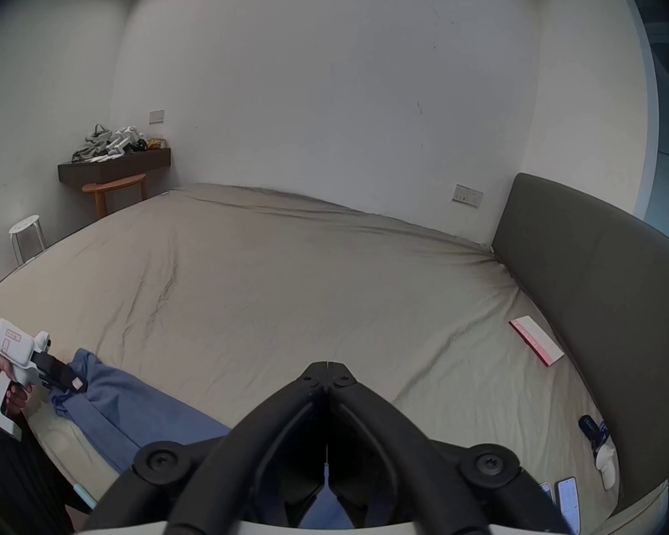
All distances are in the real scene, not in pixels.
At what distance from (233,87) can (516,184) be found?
175.1 cm

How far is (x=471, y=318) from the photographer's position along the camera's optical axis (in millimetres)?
635

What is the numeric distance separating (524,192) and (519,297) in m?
0.58

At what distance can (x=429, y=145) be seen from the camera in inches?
43.80

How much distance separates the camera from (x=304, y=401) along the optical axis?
0.08m

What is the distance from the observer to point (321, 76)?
3.337 feet

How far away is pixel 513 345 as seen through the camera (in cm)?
54.9

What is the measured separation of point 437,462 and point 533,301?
1.12 metres

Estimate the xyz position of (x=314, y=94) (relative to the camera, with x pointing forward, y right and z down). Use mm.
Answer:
(1074, -103, -944)

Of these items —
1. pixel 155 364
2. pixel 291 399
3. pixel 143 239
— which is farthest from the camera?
pixel 143 239

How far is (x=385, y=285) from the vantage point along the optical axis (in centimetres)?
72.2

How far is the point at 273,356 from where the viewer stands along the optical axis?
0.43 metres

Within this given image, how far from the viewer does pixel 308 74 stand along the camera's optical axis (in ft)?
3.34

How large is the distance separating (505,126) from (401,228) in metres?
0.88

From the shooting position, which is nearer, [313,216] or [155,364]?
[155,364]

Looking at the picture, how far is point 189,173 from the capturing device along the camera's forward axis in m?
1.41

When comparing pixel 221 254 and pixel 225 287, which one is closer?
pixel 225 287

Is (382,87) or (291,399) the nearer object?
(291,399)

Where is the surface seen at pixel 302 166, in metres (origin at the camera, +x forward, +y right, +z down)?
(1.287, -0.182, -0.582)

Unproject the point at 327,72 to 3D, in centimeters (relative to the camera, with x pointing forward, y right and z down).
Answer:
(100.1, -3.3, -105.2)

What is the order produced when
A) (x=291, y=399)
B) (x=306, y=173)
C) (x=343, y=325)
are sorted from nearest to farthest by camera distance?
(x=291, y=399) < (x=343, y=325) < (x=306, y=173)

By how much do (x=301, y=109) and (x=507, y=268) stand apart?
140.6 centimetres

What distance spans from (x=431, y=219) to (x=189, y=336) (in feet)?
4.30
